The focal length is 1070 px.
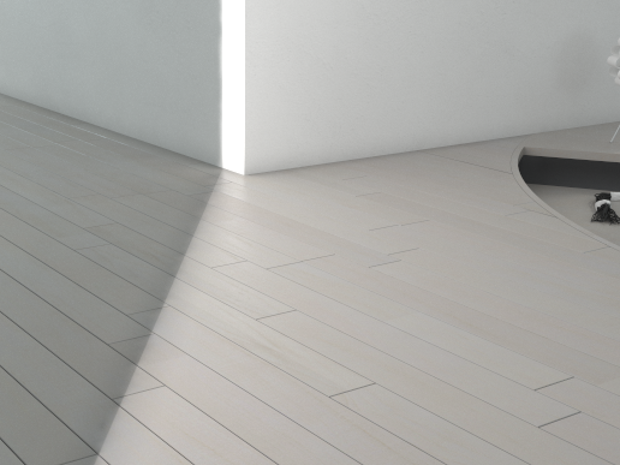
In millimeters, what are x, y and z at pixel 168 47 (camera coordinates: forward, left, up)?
(4668, 626, 821)

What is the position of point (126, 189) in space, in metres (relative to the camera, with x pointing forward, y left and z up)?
(4.06, 0.71, 0.17)

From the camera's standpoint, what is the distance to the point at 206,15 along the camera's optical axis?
438 cm

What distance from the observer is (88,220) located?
11.9 ft

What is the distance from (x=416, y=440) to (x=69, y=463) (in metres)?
0.67

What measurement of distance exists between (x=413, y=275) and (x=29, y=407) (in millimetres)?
1287

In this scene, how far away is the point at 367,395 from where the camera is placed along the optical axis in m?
2.30

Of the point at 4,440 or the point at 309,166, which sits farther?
the point at 309,166

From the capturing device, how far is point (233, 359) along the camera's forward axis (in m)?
2.47

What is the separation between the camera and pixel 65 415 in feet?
7.13

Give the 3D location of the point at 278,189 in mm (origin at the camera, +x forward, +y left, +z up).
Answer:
(4104, 124, 167)

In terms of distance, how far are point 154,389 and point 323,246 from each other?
1.17 metres

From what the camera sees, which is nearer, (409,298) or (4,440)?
(4,440)

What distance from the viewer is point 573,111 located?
547cm

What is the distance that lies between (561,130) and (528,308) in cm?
275

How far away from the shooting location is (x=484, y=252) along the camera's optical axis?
3.34 m

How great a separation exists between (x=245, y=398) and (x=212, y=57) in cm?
239

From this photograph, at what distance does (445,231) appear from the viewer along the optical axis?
3572 millimetres

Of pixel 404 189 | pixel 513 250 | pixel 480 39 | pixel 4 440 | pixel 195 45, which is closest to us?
pixel 4 440

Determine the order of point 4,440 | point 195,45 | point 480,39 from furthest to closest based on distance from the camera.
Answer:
point 480,39
point 195,45
point 4,440

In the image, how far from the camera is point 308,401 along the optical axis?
7.44 ft

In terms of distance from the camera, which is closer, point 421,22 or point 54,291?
point 54,291

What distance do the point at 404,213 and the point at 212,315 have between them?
1.22 m
